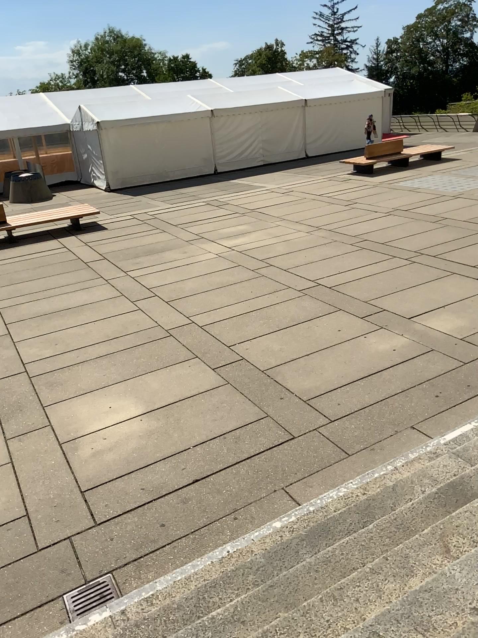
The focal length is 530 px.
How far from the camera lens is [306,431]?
457 centimetres

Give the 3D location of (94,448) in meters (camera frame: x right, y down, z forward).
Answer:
(-1.22, 1.16, 4.50)

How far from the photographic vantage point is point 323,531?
3.19 meters

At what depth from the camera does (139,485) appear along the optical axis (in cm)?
403

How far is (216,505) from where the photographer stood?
3797mm

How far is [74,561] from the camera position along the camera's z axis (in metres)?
3.41

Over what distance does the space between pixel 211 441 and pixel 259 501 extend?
83cm

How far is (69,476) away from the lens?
419 cm

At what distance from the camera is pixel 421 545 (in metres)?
2.62

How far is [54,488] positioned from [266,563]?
1904 millimetres

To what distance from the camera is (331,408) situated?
4.84m

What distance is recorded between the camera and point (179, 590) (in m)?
2.90

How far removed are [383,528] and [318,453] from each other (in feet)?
4.51

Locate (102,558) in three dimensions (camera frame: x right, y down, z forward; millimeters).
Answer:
(-881, 1594, 3422)

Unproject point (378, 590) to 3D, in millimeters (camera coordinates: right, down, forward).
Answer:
(633, 1254, 2379)
